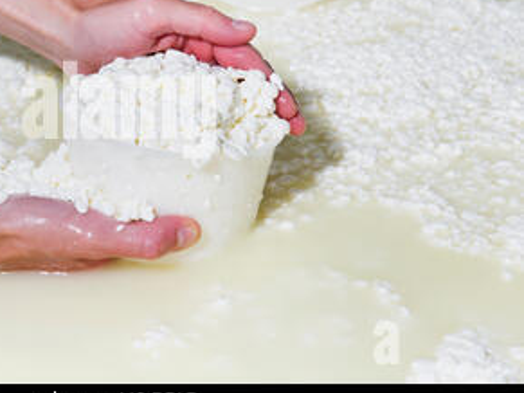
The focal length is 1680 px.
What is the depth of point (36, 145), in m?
1.25
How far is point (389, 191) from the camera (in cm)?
117.5
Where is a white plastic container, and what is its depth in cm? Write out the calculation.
Pixel: (179, 186)
Edges: (71, 157), (258, 208)
Size in pixels = sqrt((258 - 71)^2 + (208 - 157)^2) = 194 px
Physical size ≈ 12.5 cm
Depth = focal length * physical size / size in pixels = 1680 * 12.5 / 194 = 108.2 cm
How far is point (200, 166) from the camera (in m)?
1.06
